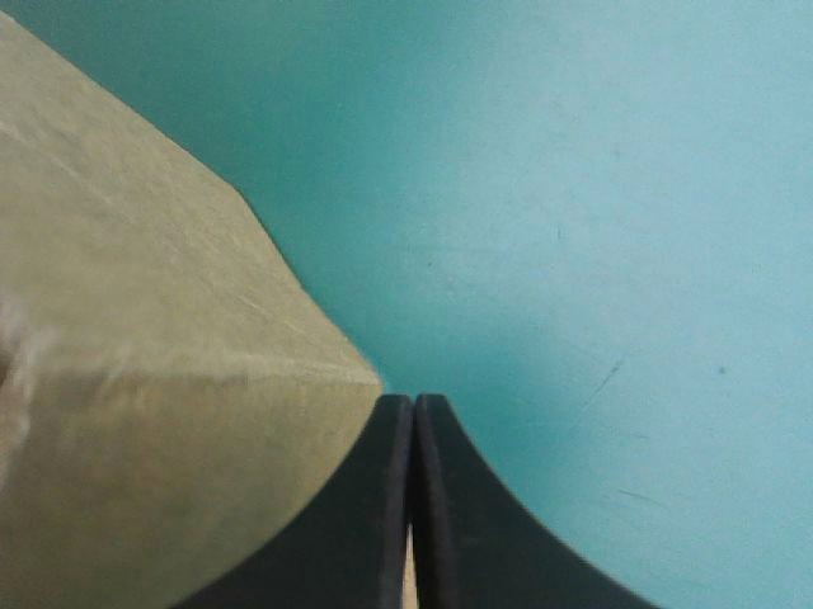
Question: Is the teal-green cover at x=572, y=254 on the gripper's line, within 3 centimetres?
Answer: nope

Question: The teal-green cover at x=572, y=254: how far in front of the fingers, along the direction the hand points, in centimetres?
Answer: 12.6 centimetres or so.

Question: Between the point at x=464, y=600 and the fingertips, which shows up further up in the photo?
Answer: The fingertips are further up in the photo.

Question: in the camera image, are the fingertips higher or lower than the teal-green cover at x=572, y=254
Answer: In the camera image, the fingertips appear lower than the teal-green cover at x=572, y=254.

